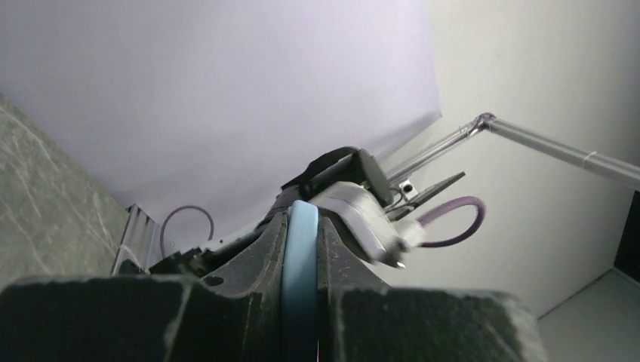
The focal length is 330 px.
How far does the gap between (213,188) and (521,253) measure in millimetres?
1611

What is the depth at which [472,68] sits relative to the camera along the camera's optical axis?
3.320ft

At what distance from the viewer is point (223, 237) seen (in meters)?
0.869

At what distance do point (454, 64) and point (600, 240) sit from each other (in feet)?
5.845

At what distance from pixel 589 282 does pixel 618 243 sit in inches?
12.49

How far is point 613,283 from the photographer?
223.4 centimetres

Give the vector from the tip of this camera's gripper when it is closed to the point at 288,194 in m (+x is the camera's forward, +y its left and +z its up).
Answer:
(0.173, 0.024, 0.006)

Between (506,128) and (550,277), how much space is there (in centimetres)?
154.8

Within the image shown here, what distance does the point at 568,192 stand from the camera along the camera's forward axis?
5.142 feet

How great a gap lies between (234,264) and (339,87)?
2.566ft

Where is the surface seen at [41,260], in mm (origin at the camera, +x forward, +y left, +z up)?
(439, 378, -106)

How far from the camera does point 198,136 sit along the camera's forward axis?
734 mm

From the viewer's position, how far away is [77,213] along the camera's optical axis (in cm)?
55.6

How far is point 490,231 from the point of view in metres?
1.480

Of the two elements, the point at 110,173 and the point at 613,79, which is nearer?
the point at 110,173

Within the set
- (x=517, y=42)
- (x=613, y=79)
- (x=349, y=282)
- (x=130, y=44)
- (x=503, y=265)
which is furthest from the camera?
(x=503, y=265)

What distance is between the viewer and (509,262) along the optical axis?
65.87 inches

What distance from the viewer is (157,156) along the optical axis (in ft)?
2.369

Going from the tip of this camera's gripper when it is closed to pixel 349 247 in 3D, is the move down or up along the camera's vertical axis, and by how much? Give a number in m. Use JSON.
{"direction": "down", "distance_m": 0.021}

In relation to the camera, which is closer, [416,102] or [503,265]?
[416,102]

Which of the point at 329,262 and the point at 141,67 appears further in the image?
the point at 141,67

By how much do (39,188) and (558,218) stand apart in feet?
6.613

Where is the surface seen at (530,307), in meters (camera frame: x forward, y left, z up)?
(2.053, -1.349, -0.792)

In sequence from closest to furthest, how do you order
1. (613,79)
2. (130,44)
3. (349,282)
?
1. (349,282)
2. (130,44)
3. (613,79)

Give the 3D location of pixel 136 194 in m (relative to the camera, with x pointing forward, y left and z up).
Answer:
(0.747, 0.420, -0.026)

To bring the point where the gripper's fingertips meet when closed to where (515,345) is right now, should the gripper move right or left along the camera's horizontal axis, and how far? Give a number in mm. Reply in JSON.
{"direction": "right", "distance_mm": 25}

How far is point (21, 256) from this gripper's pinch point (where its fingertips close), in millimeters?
468
